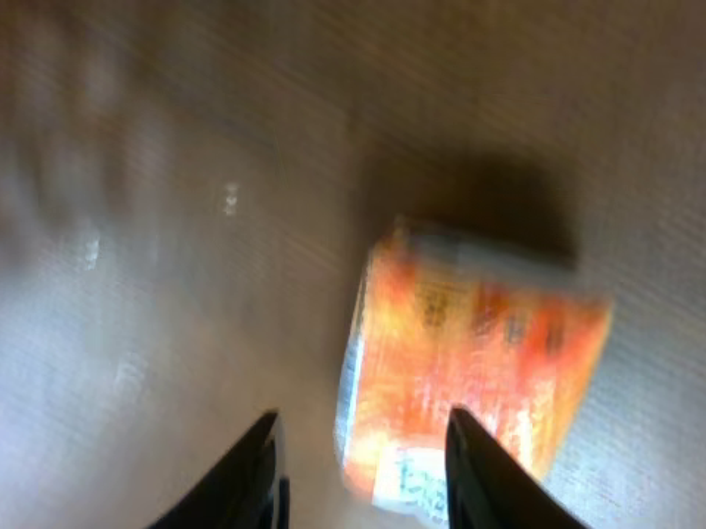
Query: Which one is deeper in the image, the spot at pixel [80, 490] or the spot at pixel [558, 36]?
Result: The spot at pixel [80, 490]
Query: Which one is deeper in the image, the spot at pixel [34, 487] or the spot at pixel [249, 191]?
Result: The spot at pixel [34, 487]
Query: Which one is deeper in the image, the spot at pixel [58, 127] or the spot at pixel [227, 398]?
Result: The spot at pixel [227, 398]
